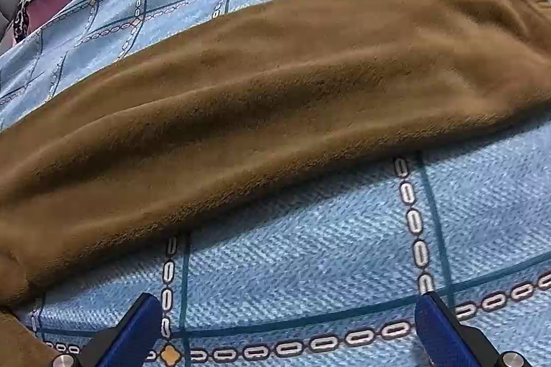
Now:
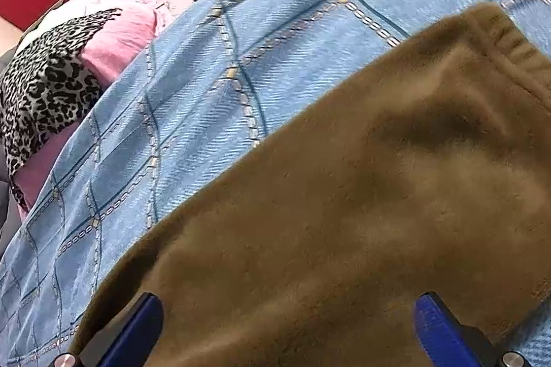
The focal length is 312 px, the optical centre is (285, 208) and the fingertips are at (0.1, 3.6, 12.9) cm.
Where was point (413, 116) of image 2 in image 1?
[471, 2]
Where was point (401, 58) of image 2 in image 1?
out of view
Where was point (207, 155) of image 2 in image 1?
out of view
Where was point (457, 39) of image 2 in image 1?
out of view
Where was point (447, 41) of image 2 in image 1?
out of view
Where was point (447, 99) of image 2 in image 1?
[494, 4]
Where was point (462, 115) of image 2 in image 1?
[502, 15]
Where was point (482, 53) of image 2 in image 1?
out of view
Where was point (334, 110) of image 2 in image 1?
out of view
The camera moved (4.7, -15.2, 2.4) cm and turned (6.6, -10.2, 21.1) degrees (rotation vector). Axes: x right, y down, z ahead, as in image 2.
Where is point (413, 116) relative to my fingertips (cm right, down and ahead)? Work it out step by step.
In image 1: (471, 2)
Lens distortion: too large to triangulate
Estimated depth ≈ 16.0 cm
Right of the camera ≈ 7.2 cm
Down from the camera ≈ -5.2 cm
Offset = (right, down, depth) - fingertips = (7.2, -5.2, 16.0) - (0.1, 3.6, 12.9) = (7.1, -8.8, 3.1) cm
Between the fingers? no
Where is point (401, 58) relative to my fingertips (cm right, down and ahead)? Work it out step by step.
In image 1: out of view, so can't triangulate
Estimated depth ≈ 17.3 cm
Right of the camera ≈ 7.4 cm
Down from the camera ≈ -9.6 cm
Offset = (right, down, depth) - fingertips = (7.4, -9.6, 17.3) - (0.1, 3.6, 12.9) = (7.3, -13.2, 4.4) cm
Between the fingers? no
